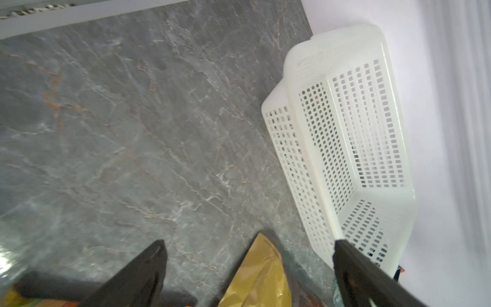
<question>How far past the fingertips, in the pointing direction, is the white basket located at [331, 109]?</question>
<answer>It's 329 millimeters.</answer>
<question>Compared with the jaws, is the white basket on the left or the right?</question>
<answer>Should be right.</answer>
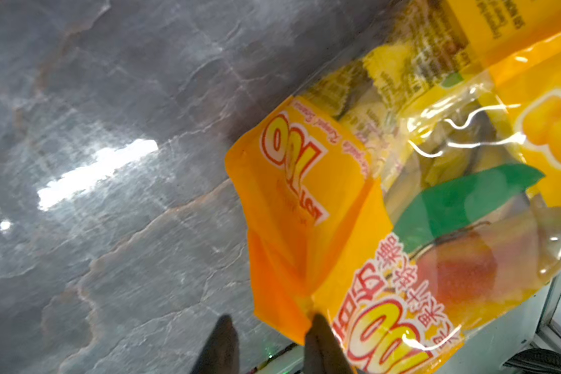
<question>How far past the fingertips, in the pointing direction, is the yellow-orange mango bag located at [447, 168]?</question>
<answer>It's 32 millimeters.</answer>
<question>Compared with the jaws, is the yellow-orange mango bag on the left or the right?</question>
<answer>Should be right.</answer>
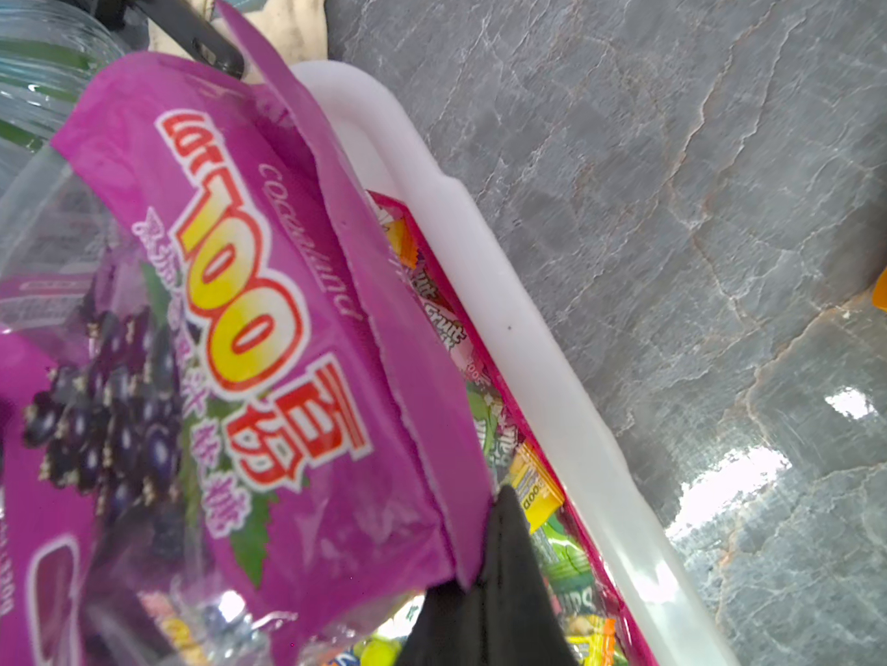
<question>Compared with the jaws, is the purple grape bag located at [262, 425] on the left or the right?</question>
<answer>Should be left.</answer>
